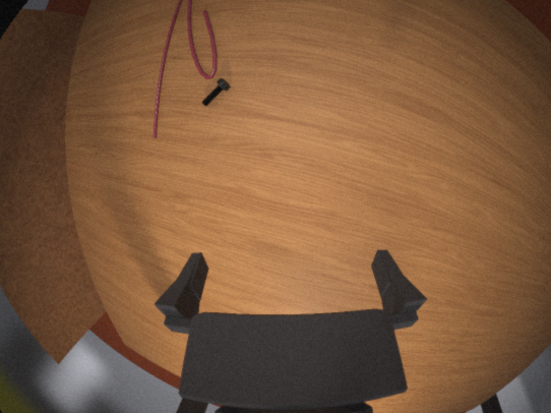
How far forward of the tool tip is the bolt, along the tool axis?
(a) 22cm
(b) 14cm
b
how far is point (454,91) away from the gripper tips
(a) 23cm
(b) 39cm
a
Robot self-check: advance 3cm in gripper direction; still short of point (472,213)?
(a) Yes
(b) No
a
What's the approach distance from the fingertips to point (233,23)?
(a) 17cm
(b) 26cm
a
